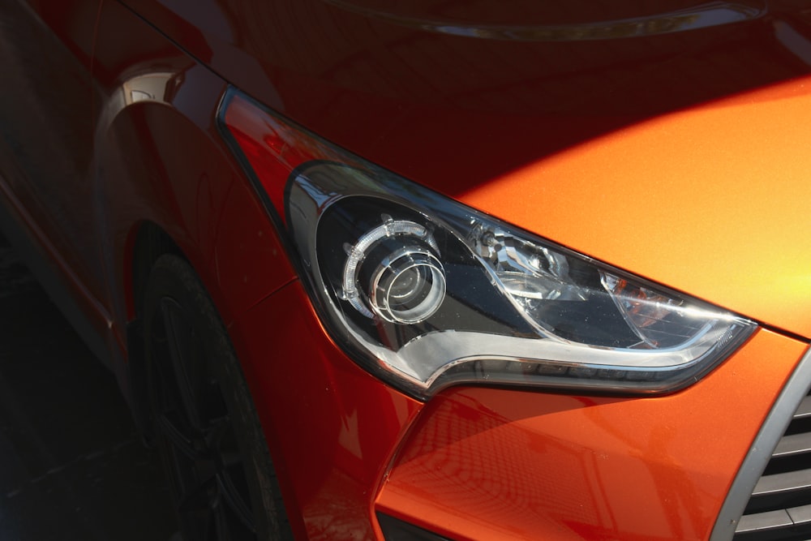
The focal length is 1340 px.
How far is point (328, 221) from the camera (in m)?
1.54
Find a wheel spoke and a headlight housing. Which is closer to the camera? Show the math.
Wheel spoke: at (180, 357), depth ≈ 190.1 cm
Headlight housing: at (473, 288), depth ≈ 149.8 cm
Compare the depths: 149.8 < 190.1
Closer to the camera: headlight housing
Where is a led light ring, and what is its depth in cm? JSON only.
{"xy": [395, 272], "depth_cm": 150.1}
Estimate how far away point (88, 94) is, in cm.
196.7
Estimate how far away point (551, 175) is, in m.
1.50
